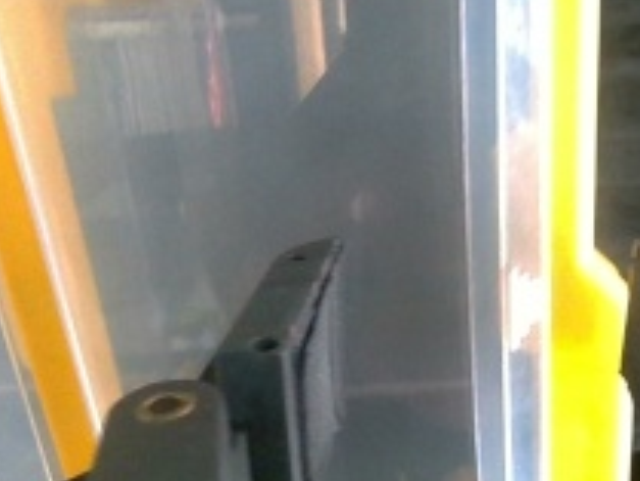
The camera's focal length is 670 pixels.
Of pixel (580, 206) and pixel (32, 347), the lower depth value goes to pixel (580, 206).
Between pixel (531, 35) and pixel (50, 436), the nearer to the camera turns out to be pixel (531, 35).
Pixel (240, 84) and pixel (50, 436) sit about 82 mm from each other.
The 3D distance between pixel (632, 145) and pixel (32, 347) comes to 2098 mm.
